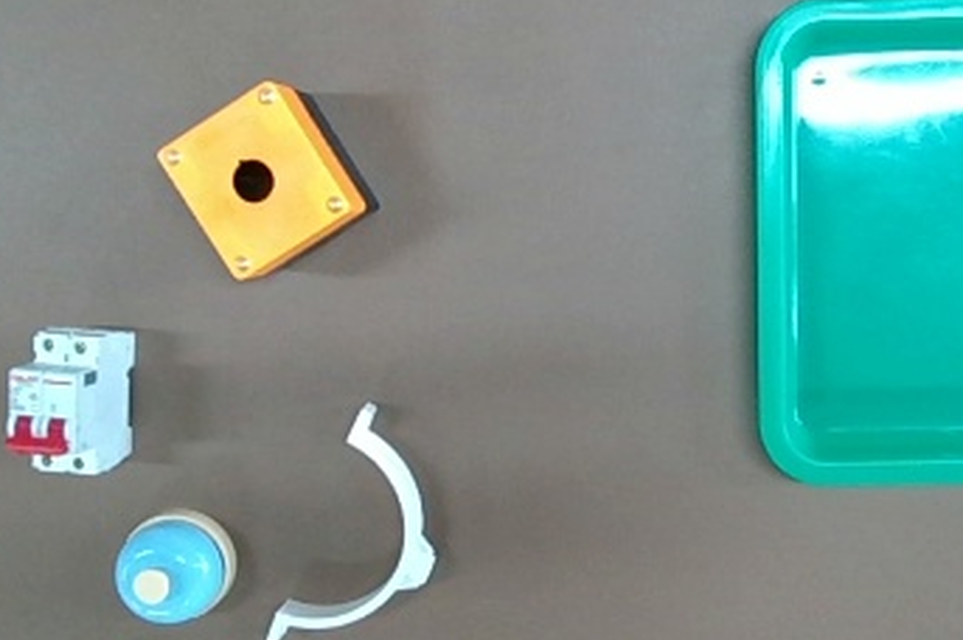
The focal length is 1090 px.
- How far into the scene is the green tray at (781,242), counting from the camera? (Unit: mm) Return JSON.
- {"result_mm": 587}
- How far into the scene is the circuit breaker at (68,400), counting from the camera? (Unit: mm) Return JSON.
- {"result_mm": 568}
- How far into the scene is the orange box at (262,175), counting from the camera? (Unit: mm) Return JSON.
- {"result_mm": 561}
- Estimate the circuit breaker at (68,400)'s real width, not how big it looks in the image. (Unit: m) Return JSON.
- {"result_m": 0.063}
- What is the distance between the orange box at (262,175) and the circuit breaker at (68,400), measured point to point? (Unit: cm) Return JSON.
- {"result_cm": 15.7}
